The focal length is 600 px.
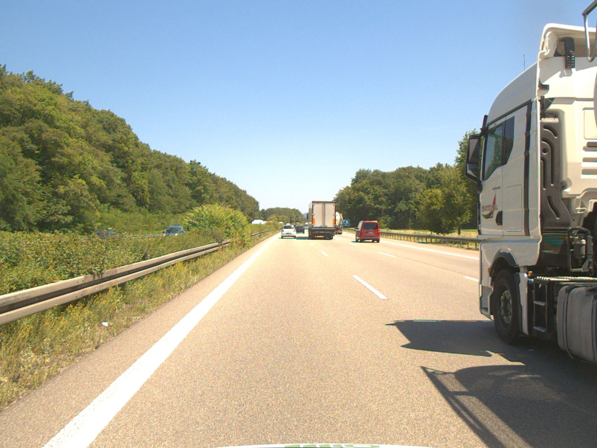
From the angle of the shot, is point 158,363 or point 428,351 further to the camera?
point 428,351

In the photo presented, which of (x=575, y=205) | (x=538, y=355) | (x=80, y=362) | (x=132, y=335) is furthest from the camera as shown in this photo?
(x=132, y=335)

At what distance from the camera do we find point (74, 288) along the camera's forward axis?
28.6 feet

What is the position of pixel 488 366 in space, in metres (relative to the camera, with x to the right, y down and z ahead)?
(2.08, 1.48, 6.59)

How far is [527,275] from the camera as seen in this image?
7.58 meters

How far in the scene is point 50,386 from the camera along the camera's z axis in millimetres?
5603

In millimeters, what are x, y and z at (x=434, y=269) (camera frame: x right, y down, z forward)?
(4740, 1520, 21055)

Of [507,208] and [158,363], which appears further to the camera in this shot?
[507,208]

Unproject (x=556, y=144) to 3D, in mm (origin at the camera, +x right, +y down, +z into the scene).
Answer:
(2863, -843, 6680)

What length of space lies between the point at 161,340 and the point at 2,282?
210 centimetres

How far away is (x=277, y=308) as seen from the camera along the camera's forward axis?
10937 millimetres

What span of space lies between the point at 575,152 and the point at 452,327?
3633mm

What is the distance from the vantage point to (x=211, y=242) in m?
24.1

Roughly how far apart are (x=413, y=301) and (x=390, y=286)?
3039 millimetres

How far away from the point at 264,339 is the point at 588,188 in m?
4.33

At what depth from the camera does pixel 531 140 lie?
25.4 ft

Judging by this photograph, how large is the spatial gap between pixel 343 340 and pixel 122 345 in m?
2.83

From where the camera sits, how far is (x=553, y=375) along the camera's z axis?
6.22 metres

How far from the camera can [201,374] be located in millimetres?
6100

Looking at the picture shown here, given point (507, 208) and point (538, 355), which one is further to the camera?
point (507, 208)

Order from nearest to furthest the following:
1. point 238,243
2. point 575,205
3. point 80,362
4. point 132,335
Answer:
point 575,205 < point 80,362 < point 132,335 < point 238,243

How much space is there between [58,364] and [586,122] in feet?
19.7

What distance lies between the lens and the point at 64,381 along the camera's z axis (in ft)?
19.0
